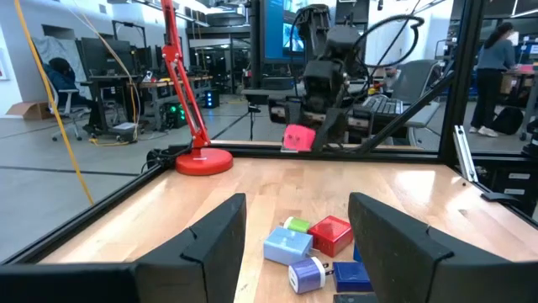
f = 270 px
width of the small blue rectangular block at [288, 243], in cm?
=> Probably around 5.9cm.
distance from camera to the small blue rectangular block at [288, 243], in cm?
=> The camera is 35.7cm from the small blue rectangular block at [288, 243].
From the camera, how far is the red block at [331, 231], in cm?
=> Close to 38.1cm.
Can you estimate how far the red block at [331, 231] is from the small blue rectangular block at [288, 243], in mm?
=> It comes to 67mm.
